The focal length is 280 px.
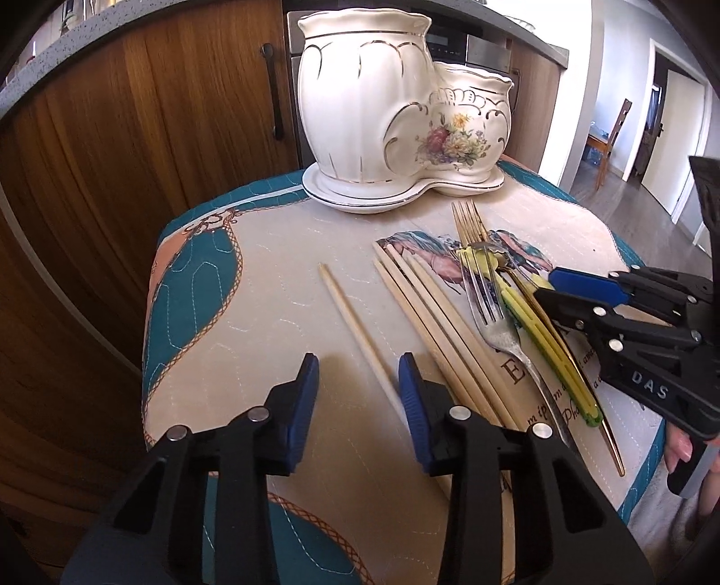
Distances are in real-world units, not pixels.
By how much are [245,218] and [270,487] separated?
0.19 m

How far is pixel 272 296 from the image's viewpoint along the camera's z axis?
0.514ft

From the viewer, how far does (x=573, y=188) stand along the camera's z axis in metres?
1.42

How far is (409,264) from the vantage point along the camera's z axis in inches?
6.79

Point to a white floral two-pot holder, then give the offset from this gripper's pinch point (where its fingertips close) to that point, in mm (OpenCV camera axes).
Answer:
(383,112), offset (15, -138, 2)

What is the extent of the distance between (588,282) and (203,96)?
44.2cm

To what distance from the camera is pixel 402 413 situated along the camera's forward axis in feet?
0.37

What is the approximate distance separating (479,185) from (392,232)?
0.09 meters

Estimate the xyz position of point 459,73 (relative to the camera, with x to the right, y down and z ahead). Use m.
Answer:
(0.071, -0.153, 0.135)

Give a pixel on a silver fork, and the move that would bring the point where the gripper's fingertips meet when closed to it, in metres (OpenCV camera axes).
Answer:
(495,324), offset (0.078, -0.018, 0.010)

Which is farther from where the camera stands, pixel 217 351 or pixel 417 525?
pixel 217 351

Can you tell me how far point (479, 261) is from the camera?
16.6 centimetres

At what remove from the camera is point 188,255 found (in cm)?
17.7

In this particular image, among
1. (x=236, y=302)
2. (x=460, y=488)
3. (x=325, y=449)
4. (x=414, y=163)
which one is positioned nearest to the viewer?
(x=460, y=488)

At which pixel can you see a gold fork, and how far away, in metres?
(468, 224), 0.199 metres

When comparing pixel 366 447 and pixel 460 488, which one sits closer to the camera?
pixel 460 488

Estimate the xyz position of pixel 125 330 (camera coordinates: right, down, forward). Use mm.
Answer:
(-434, 66, 384)

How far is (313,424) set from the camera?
111mm

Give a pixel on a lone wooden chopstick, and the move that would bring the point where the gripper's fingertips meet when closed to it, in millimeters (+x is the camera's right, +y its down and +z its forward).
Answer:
(355,328), offset (0, -18, 12)

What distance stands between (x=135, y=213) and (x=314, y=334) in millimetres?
359

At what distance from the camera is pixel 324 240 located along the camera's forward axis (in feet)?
0.61
